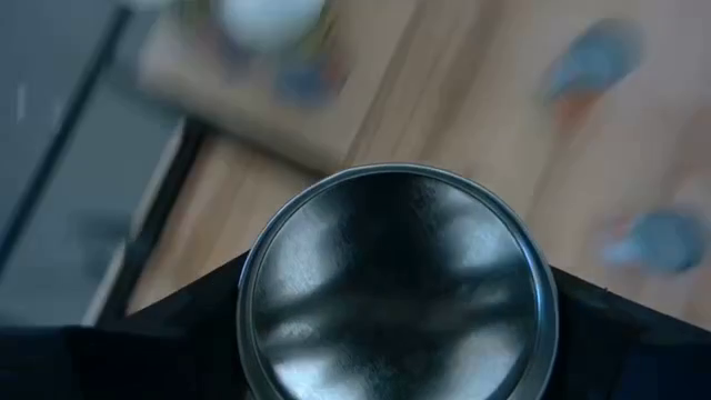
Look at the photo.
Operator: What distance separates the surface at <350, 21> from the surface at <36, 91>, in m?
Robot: It's about 1.698 m.
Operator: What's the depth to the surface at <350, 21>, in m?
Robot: About 0.293 m.
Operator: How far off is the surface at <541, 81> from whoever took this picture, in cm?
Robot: 42.7 cm, roughly.
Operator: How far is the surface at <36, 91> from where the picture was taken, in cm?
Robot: Estimated at 139.8 cm.
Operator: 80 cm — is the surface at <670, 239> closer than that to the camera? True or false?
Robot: true
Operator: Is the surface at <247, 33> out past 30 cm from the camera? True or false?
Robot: false
